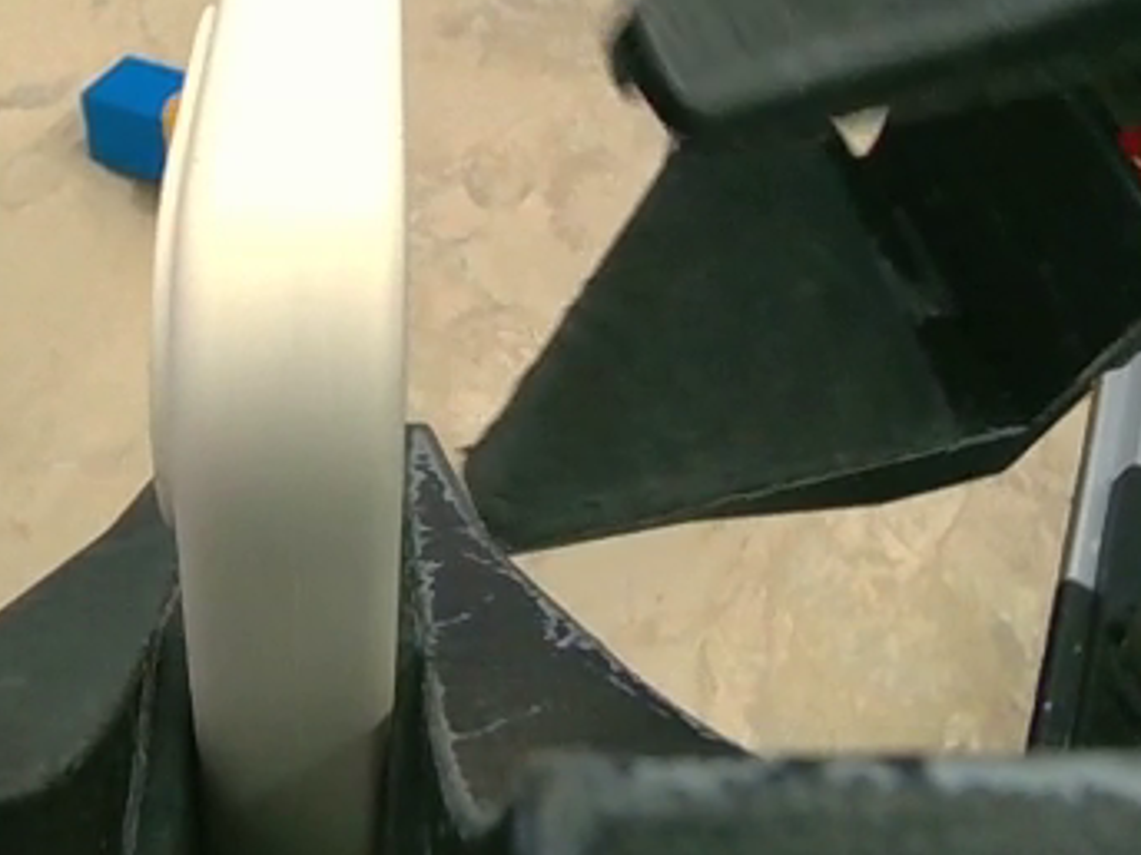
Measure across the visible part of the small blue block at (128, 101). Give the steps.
True size ~ 4.6 cm
Endpoints: (113, 169), (140, 53)
Size in the image = sqrt((140 - 113)**2 + (169 - 53)**2) = 119 px
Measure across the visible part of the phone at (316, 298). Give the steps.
True size ~ 1.4 cm
Endpoints: (154, 298), (406, 298)
Size in the image = 406 - 154 = 252 px
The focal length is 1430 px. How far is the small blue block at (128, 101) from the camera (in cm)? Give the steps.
Depth = focal length * true size / size in the image = 1430 * 4.6 / 119 = 55.3 cm
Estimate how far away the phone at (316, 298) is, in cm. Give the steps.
Depth = focal length * true size / size in the image = 1430 * 1.4 / 252 = 7.9 cm
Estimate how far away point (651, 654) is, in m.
0.473
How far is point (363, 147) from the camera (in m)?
0.079
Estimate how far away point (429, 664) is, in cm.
8.5
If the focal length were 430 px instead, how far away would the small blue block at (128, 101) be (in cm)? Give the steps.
Depth = focal length * true size / size in the image = 430 * 4.6 / 119 = 16.6 cm
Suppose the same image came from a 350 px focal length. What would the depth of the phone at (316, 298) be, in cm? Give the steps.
Depth = focal length * true size / size in the image = 350 * 1.4 / 252 = 1.9 cm
